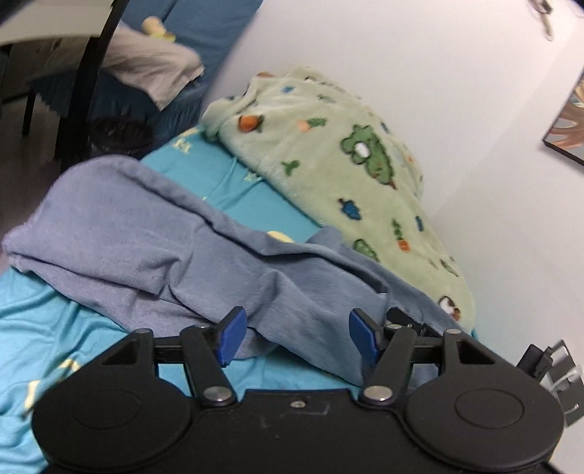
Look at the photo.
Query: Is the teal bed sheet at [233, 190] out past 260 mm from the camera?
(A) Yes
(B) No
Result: (A) Yes
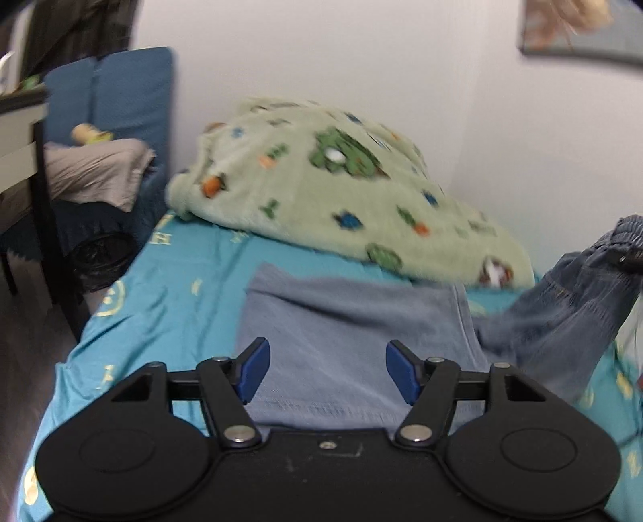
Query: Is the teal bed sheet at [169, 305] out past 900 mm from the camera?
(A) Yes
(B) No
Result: (B) No
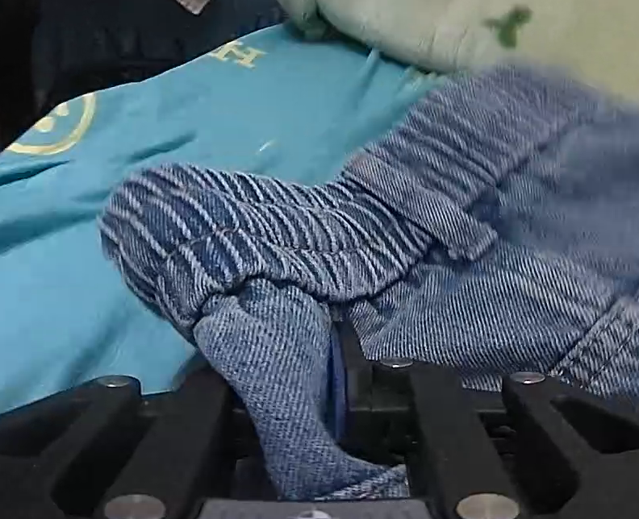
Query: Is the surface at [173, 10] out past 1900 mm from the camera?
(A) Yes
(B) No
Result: (B) No
